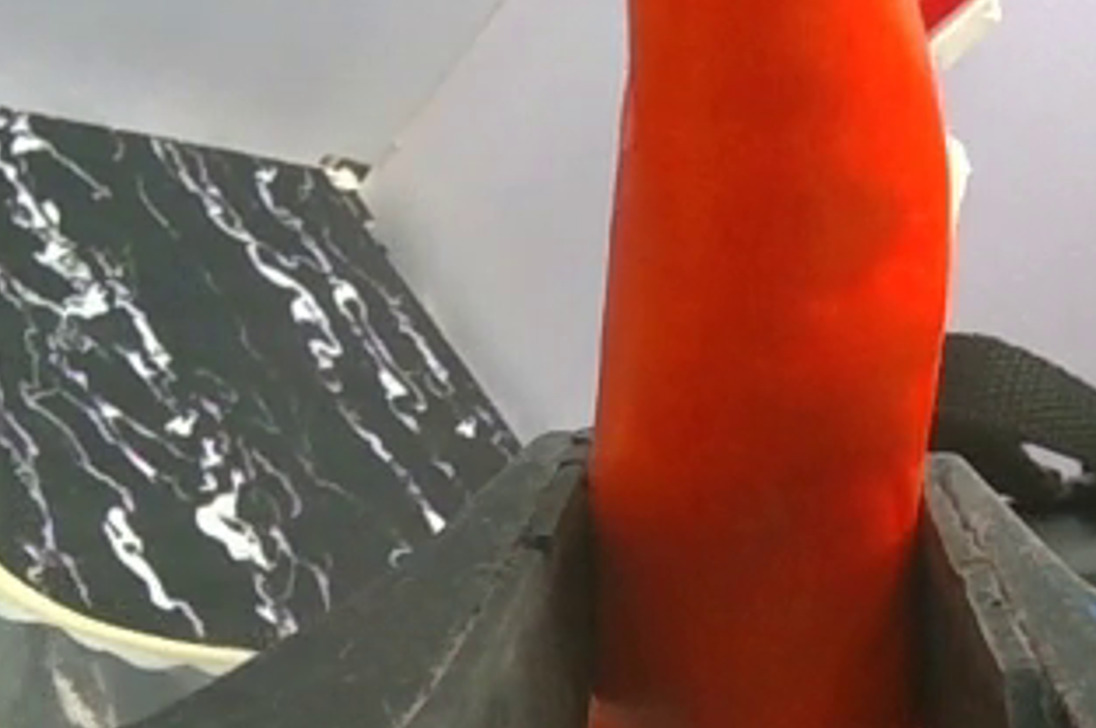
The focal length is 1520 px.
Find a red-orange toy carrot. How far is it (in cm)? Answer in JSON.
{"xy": [765, 260], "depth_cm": 10.5}
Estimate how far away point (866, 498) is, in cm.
11.6
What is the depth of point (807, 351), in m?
0.108
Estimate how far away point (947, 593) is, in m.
0.115
